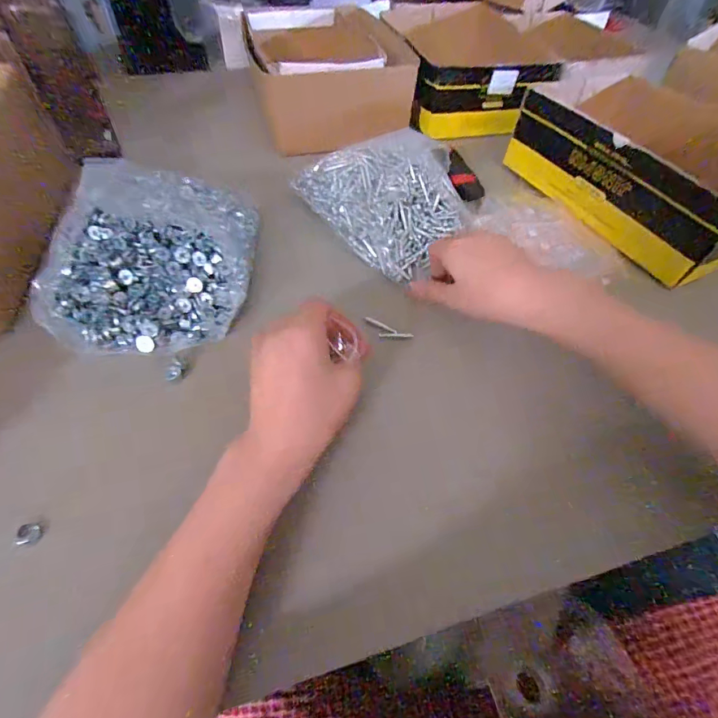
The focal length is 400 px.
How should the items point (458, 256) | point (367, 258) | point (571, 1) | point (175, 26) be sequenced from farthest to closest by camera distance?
point (571, 1), point (175, 26), point (367, 258), point (458, 256)

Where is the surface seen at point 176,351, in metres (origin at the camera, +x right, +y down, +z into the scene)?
(-0.169, -0.007, 0.369)

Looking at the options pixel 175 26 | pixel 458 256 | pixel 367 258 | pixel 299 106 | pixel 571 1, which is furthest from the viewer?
pixel 571 1

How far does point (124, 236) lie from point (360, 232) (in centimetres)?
24.5

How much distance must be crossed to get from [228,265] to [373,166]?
0.724ft

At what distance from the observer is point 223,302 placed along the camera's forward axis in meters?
0.39

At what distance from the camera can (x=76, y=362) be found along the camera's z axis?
35.7cm

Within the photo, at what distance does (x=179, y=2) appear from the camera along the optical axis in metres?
0.73

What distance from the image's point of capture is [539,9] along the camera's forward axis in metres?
0.80

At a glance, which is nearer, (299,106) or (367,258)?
(367,258)

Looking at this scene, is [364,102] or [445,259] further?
[364,102]

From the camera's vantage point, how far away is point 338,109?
1.986ft

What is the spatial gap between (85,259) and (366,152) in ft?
1.09

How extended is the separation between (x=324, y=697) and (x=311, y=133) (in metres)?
0.70

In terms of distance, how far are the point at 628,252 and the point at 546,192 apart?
5.53 inches

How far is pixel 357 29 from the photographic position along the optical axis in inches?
28.32

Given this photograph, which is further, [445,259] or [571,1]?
[571,1]

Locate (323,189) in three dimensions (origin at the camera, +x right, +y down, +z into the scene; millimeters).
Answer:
(-43, -205, 491)

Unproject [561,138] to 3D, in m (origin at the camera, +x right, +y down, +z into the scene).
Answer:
(0.255, -0.278, 0.522)

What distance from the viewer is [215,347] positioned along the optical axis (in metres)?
0.38

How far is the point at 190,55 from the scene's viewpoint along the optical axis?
78.5 centimetres

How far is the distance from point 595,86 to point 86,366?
2.363 feet

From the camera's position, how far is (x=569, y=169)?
523 mm
